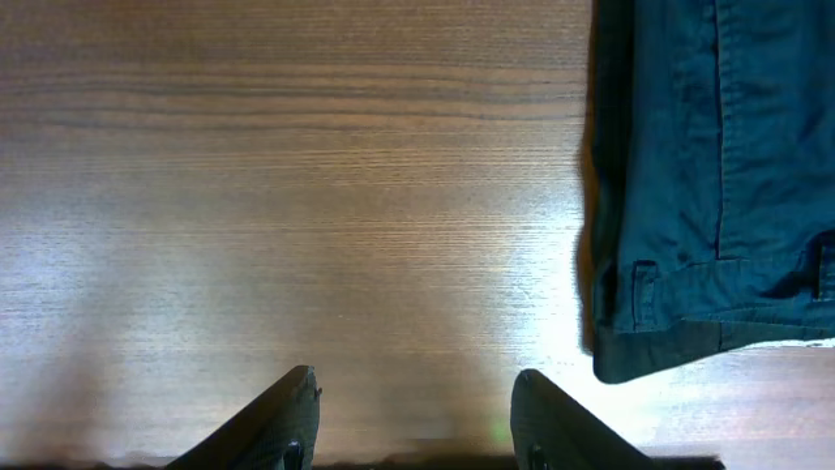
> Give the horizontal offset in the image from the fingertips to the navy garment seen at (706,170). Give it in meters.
0.169 meters right
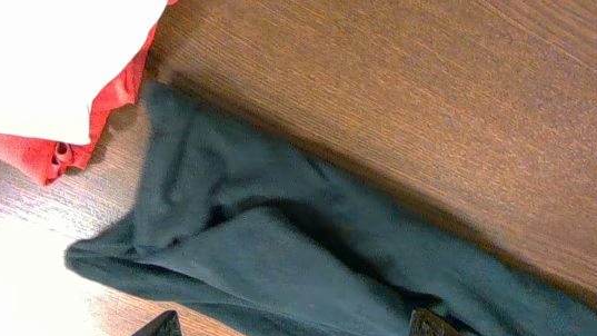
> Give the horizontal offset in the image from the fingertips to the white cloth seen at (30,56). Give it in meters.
0.175 meters left
